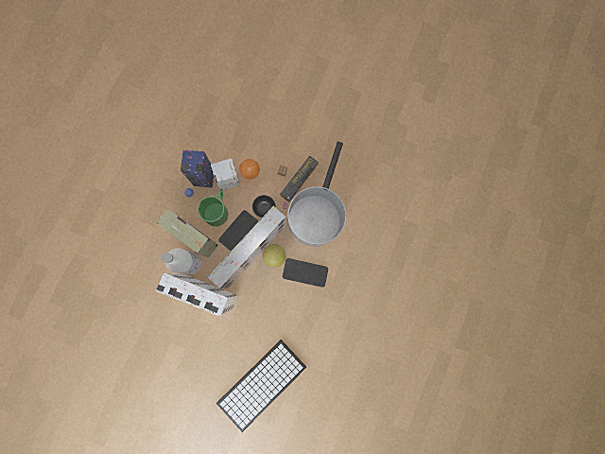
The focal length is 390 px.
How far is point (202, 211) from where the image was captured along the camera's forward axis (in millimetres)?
1390

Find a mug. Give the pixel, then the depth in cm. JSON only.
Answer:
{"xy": [213, 210], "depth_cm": 142.7}

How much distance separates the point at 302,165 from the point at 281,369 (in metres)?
0.724

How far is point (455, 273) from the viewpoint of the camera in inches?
56.99

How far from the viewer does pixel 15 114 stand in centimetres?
144.1

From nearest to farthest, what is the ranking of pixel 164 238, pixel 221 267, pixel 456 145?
1. pixel 221 267
2. pixel 164 238
3. pixel 456 145

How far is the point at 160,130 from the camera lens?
4.802 ft

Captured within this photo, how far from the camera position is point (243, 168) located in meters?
1.395

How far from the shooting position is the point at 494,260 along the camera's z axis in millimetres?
1463

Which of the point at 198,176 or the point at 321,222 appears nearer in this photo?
the point at 198,176

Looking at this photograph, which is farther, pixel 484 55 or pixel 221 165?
pixel 484 55

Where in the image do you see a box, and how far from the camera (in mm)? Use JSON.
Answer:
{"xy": [197, 293], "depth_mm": 1117}

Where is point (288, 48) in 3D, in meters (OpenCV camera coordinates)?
(-0.054, -0.703, 1.543)

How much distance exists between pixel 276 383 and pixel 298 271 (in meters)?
0.388

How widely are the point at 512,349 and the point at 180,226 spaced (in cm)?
124.5

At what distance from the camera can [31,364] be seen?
1.319 m

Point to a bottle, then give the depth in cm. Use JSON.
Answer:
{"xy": [181, 261], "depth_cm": 118.2}

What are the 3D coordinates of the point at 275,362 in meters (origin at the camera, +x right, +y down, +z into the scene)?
(-0.093, 0.469, 1.351)

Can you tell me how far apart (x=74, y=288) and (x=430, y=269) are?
1274mm

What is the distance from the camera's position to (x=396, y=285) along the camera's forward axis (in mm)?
1429

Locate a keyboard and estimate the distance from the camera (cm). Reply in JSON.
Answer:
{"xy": [261, 385], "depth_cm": 133.5}
